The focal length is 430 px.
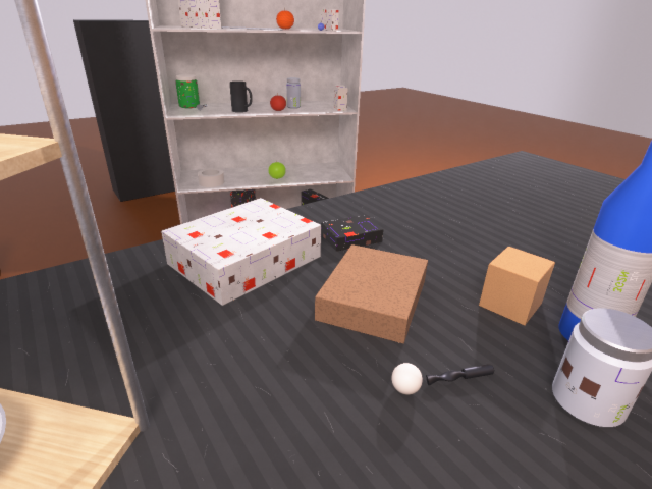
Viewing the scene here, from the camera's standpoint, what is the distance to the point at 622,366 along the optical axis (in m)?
0.406

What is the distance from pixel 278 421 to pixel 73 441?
197 mm

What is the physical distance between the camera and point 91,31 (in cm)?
206.7

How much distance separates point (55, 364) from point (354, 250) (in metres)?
0.432

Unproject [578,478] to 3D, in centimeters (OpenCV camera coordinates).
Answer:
(23.7, 22.0, 40.0)

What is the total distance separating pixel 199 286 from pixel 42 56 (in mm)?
430

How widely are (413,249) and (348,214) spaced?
183mm

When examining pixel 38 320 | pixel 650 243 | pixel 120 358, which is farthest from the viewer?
pixel 38 320

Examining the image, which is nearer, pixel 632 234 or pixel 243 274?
pixel 632 234

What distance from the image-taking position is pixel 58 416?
0.435 metres

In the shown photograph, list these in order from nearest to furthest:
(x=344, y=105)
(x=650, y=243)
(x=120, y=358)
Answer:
(x=120, y=358) < (x=650, y=243) < (x=344, y=105)

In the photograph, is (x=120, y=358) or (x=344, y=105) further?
(x=344, y=105)

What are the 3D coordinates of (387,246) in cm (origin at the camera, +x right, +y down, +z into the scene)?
(11.4, 0.3, 78.9)

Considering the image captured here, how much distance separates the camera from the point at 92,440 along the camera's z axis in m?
0.412

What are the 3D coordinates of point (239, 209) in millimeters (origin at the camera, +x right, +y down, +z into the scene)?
(-155, -63, 767)

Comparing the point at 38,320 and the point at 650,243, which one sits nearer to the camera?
the point at 650,243

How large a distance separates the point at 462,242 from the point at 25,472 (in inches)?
27.83

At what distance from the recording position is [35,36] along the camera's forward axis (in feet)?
0.852

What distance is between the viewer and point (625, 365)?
0.406 meters

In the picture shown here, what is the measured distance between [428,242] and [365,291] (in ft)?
0.871

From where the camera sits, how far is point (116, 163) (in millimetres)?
2377

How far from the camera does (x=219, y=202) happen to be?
7.071 feet

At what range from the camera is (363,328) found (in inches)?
22.41
